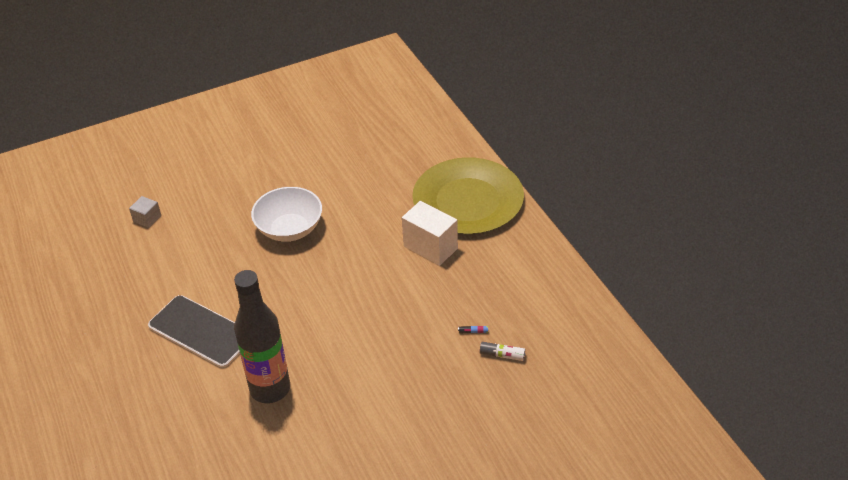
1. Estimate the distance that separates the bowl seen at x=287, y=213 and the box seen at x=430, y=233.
about 0.27 metres
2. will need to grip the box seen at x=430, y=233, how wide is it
about 0.10 metres
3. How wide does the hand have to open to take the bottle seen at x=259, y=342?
about 0.06 metres
